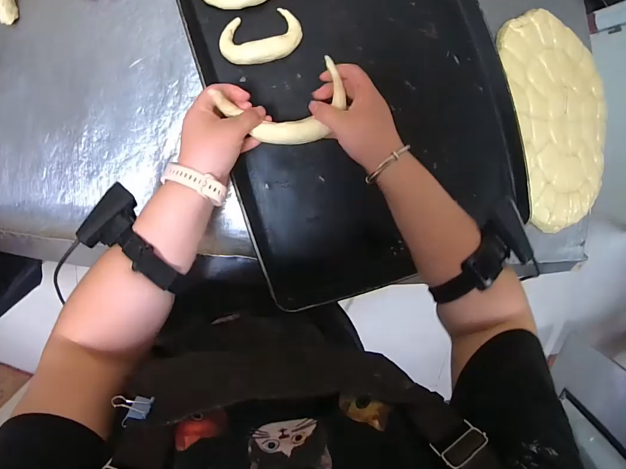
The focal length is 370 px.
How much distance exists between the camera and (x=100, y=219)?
0.30 meters

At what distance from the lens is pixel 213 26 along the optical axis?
0.40 meters

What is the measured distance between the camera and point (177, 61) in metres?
0.41

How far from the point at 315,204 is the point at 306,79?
0.16m

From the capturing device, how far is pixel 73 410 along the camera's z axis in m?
0.22

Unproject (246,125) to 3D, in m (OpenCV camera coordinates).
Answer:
(-0.065, -0.110, 0.352)

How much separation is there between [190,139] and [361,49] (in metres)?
0.26

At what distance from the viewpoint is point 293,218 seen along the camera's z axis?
0.46 metres

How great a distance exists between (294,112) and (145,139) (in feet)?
0.66

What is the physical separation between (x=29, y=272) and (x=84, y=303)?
59.8 cm

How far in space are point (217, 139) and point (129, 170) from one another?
191mm

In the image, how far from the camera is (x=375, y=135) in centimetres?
36.0

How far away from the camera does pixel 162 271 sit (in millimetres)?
308

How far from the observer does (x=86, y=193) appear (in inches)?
17.61

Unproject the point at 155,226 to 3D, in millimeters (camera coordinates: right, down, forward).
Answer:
(-141, -6, 308)

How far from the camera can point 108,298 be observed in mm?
278

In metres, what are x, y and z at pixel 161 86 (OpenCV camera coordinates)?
(-0.194, -0.194, 0.420)

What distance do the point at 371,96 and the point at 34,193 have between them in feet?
1.63
